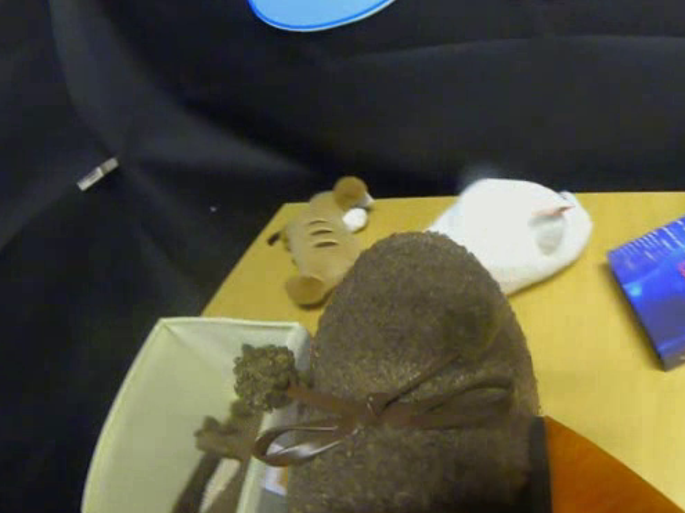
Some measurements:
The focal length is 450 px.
- distance from camera to the surface at (516, 226): 0.45m
- the surface at (516, 226) to the surface at (655, 292) dist: 0.17m
- the surface at (662, 49) z distance from camera: 0.45m
- the surface at (240, 103) depth value: 0.83m
- camera proximity the surface at (320, 280) vs the surface at (594, 320): The surface at (594, 320)
